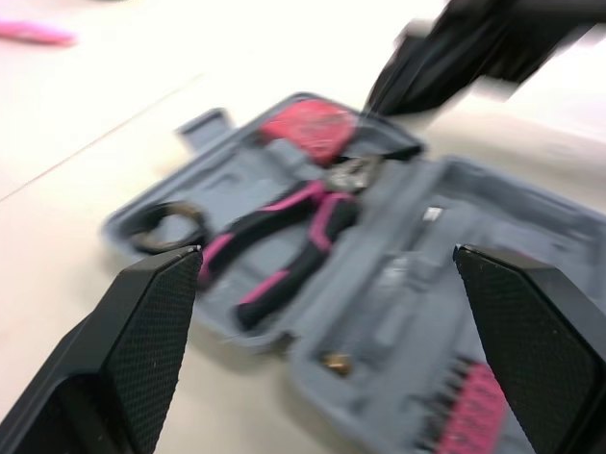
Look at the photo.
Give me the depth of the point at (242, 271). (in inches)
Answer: 8.1 in
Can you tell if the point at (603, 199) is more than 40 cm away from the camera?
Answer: no
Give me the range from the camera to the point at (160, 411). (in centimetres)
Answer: 7.2 cm
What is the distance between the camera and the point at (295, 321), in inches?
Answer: 7.1 in
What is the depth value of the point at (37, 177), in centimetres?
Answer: 28.2 cm
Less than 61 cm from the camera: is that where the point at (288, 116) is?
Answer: yes
